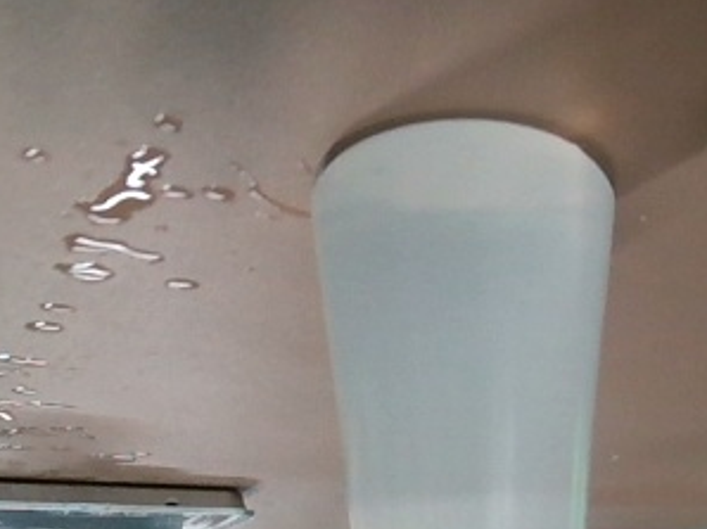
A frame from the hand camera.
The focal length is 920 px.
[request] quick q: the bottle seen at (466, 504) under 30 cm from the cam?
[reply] yep
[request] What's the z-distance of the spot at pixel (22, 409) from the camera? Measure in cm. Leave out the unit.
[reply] 45.4
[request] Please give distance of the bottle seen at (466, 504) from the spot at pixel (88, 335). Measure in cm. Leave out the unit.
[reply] 20.6
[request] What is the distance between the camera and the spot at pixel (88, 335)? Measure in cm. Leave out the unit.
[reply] 34.0
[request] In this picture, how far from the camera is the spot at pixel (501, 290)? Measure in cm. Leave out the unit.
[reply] 18.2
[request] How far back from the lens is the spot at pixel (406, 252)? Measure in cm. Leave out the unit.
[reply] 18.8
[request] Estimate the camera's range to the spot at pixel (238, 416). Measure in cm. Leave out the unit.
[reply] 46.3
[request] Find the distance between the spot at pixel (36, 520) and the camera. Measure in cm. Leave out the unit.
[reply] 63.7
